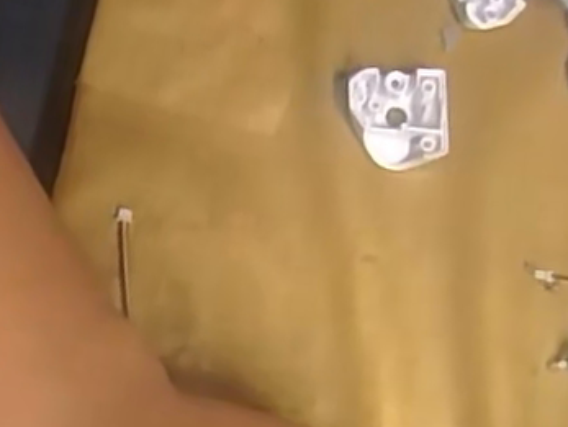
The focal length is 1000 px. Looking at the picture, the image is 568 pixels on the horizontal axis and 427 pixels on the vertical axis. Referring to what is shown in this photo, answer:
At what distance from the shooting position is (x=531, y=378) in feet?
1.055

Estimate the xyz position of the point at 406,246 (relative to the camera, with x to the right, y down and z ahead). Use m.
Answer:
(0.040, 0.010, 0.330)

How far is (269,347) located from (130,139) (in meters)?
0.084

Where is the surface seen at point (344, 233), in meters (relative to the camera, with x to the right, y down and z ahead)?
(0.020, 0.006, 0.329)

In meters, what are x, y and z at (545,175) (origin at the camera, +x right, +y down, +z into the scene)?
(0.087, -0.013, 0.339)

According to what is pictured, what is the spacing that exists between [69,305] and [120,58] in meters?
0.124

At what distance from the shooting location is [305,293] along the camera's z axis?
32.5cm

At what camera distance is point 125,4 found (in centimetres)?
35.0

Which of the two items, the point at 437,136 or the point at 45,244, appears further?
the point at 437,136

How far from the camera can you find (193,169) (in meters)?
0.334

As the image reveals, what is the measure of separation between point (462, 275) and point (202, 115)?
0.101m

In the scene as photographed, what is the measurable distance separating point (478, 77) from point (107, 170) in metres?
0.130

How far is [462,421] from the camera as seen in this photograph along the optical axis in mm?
319

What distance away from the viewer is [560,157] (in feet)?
1.118

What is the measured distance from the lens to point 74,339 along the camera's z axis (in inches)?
9.42

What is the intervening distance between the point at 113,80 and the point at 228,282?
0.266ft

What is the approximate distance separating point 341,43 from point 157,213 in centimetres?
8.6

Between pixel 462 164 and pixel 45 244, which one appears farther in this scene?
pixel 462 164

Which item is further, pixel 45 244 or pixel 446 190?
pixel 446 190

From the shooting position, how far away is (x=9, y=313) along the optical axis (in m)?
0.239

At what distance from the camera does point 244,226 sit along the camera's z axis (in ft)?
1.083
